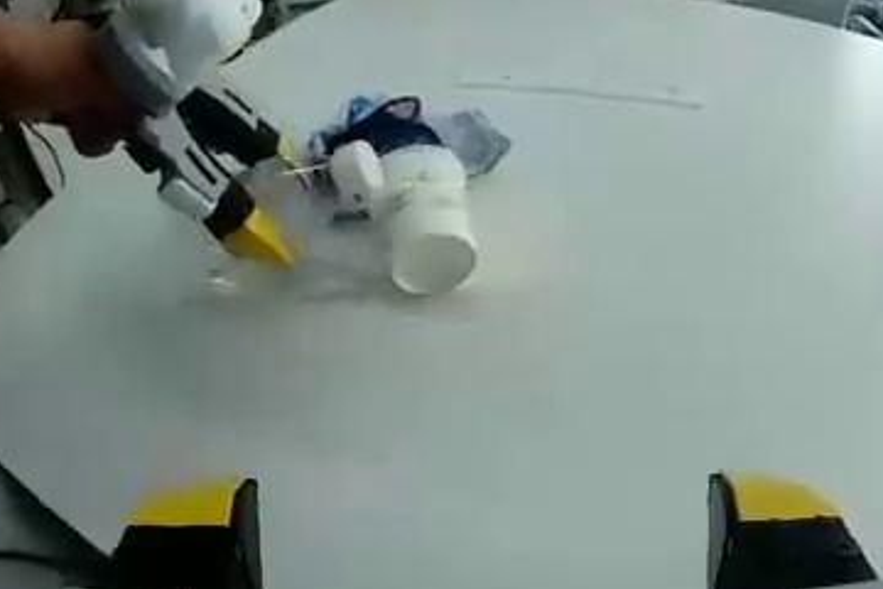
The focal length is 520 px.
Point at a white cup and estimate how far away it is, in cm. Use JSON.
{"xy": [425, 217], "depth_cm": 30.3}
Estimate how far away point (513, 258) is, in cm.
35.0
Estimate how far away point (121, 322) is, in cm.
32.1
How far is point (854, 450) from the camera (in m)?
0.216
